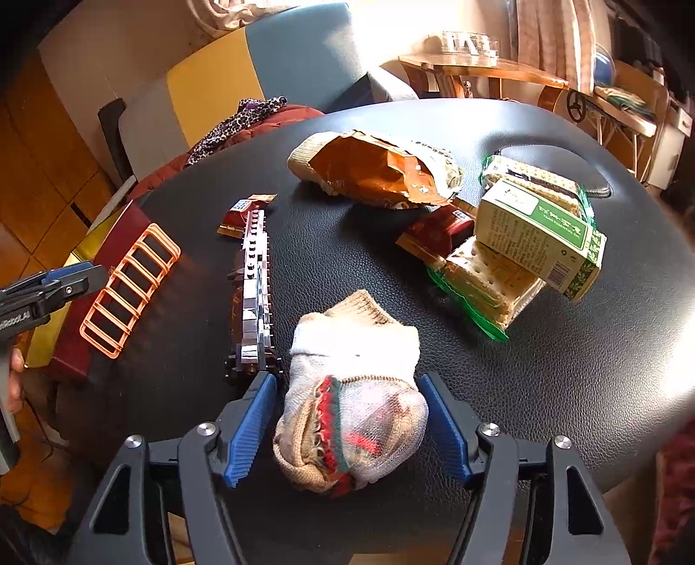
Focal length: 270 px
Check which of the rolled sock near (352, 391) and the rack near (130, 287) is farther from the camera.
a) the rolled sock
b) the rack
b
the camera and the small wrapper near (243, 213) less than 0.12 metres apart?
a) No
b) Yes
a
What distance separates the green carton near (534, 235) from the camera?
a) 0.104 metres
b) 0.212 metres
a
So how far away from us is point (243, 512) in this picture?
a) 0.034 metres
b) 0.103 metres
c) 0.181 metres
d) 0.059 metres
b
